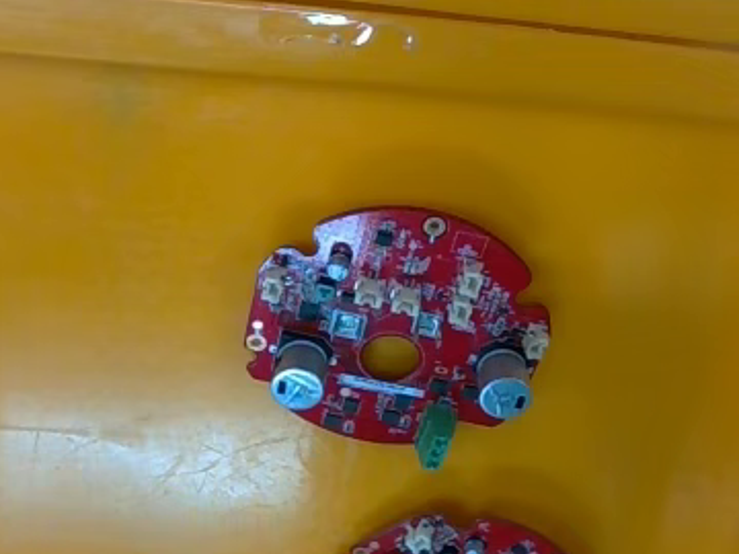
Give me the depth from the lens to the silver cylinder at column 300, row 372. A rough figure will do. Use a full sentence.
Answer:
The camera is separated from the silver cylinder at column 300, row 372 by 238 mm.
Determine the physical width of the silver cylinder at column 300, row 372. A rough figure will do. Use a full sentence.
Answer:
The width across the silver cylinder at column 300, row 372 works out to 15 mm.
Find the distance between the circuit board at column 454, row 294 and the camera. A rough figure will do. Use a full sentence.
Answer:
The picture puts the circuit board at column 454, row 294 at a depth of 241 mm.
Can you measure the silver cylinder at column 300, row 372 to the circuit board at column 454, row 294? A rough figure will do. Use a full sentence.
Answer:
distance from the silver cylinder at column 300, row 372 to the circuit board at column 454, row 294 is roughly 51 mm
